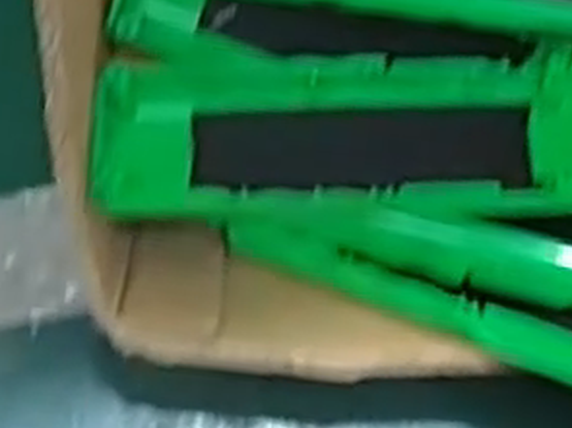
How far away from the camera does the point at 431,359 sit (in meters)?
0.337

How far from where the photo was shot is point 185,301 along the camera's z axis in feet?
1.133

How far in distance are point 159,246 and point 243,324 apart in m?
0.038

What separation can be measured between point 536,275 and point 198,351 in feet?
0.303

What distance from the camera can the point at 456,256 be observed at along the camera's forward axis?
0.344m

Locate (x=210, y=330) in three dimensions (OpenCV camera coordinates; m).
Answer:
(-0.020, 0.031, 0.338)

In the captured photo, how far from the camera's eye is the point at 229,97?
0.355 metres

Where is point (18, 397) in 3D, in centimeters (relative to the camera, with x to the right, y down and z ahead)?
(-8.1, 5.6, 38.1)

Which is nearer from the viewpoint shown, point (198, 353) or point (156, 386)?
point (198, 353)

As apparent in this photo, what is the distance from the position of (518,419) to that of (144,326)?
0.399 feet

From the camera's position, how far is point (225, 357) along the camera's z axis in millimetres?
336

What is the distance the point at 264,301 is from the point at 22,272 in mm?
87

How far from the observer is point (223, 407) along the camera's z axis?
15.02 inches

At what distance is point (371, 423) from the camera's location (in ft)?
1.252

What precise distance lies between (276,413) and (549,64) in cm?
13.0

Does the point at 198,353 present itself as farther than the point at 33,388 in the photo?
No

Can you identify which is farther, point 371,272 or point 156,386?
point 156,386

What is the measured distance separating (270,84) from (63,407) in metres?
0.118

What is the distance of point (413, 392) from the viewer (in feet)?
1.262

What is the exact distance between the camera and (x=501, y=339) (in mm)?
328

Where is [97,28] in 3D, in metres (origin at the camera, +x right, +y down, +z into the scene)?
(-0.053, -0.053, 0.354)
